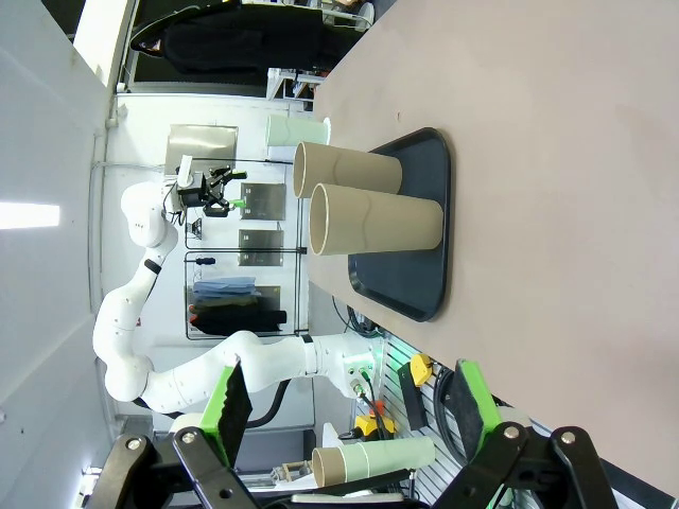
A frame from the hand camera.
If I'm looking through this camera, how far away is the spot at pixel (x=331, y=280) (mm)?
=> Close to 941 millimeters.
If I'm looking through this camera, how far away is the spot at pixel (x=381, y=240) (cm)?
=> 45.3 centimeters from the camera.
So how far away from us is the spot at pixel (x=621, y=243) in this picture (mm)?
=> It's about 241 millimeters away.
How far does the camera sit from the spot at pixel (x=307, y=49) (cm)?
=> Looks like 214.2 centimeters.
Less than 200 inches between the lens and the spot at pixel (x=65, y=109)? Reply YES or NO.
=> YES
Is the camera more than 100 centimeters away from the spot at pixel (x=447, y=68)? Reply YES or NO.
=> NO
